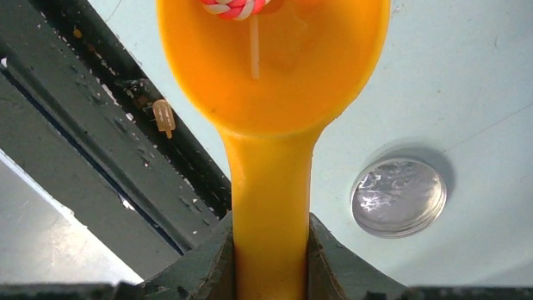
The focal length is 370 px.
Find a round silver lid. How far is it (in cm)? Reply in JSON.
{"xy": [399, 189], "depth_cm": 34.3}
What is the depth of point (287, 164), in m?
0.10
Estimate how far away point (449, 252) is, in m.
0.38
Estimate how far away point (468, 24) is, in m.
0.27
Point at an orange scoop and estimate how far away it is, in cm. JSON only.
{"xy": [270, 112], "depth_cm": 9.7}
